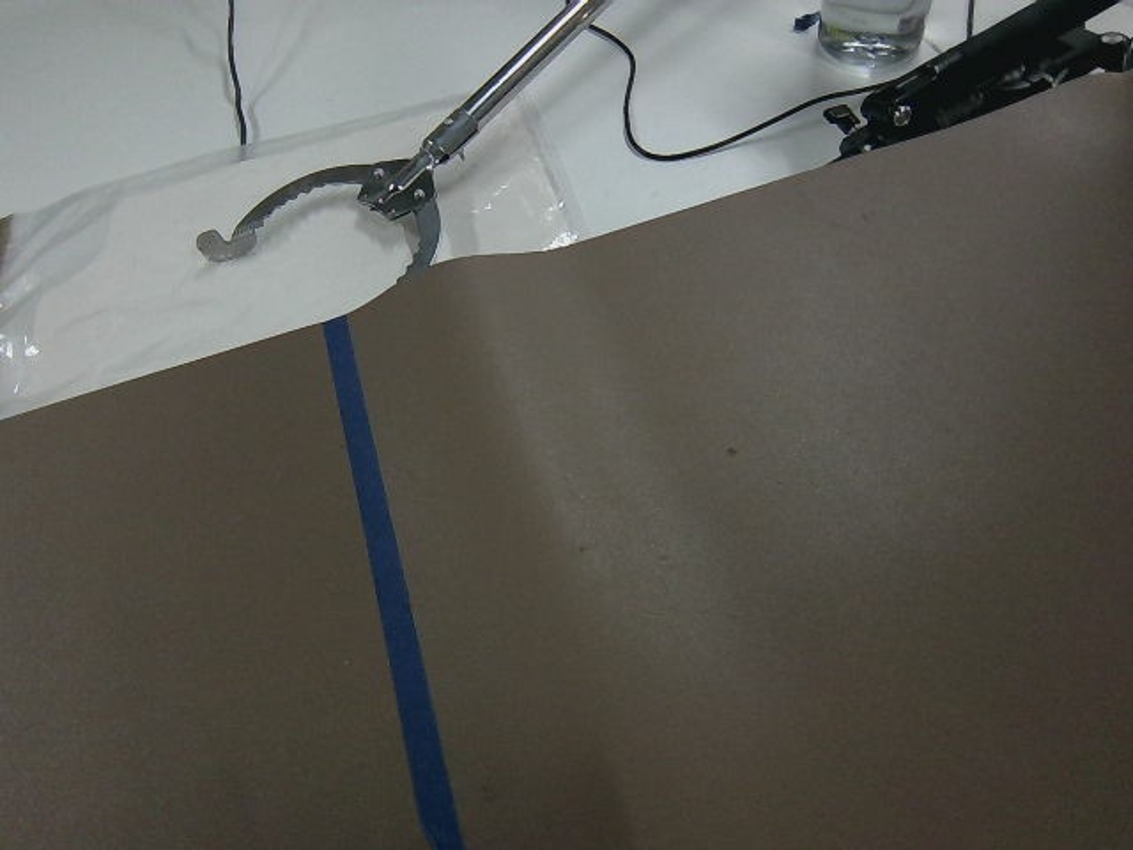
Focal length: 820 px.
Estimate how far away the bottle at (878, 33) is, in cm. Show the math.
True size ~ 6.6 cm
Endpoints: (820, 33), (923, 33)
Apparent size = 923 - 820 = 103 px
Distance = focal length * true size / apparent size = 820 * 6.6 / 103 = 52.5 cm
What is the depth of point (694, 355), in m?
0.304
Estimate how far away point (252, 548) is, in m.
0.281
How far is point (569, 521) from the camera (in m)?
0.271
